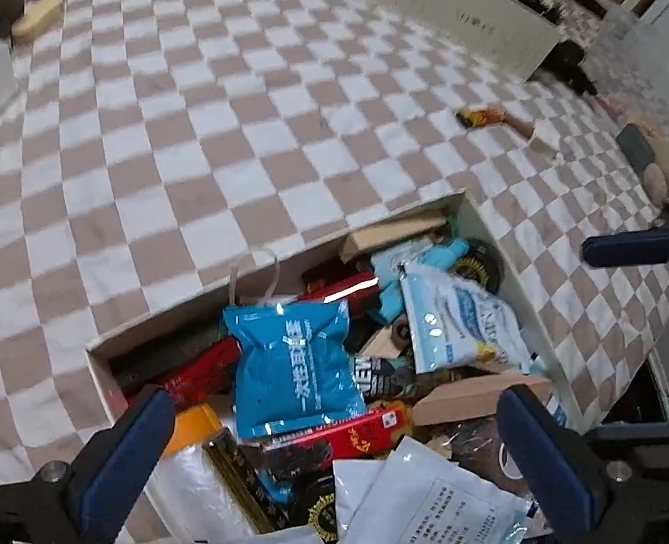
which is deeper the spot at column 348, row 268 or the spot at column 493, row 46
=> the spot at column 493, row 46
How far is the spot at column 203, row 248 from the spot at column 493, row 46?
=> 0.519 meters
Which is closer: the spot at column 378, row 389, the spot at column 355, row 38?
=> the spot at column 378, row 389
The spot at column 203, row 248 is how far from the camera?
=> 0.257 meters
